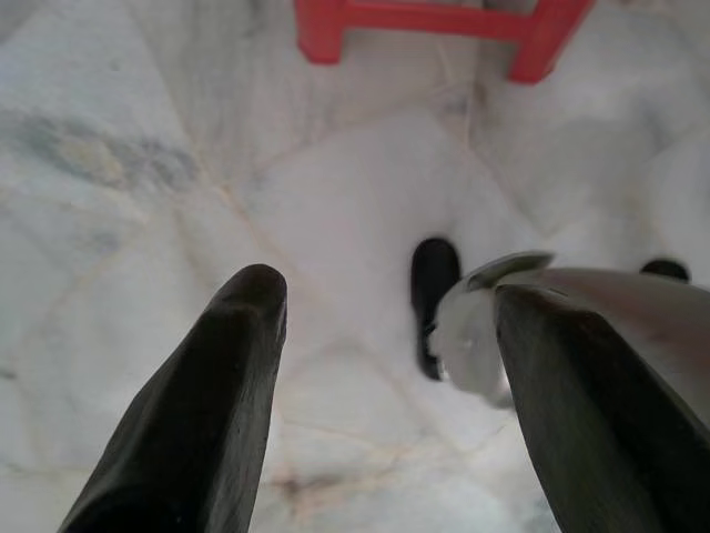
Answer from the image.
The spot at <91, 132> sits 63.9 cm from the camera.
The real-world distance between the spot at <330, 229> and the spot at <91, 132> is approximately 36.8 cm.
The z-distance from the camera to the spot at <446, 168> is 62.1 cm.
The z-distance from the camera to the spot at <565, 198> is 62.0 cm.
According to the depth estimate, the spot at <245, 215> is 63.6 cm from the camera.
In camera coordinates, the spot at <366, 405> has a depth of 64.9 cm.
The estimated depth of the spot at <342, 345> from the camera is 64.4 cm.
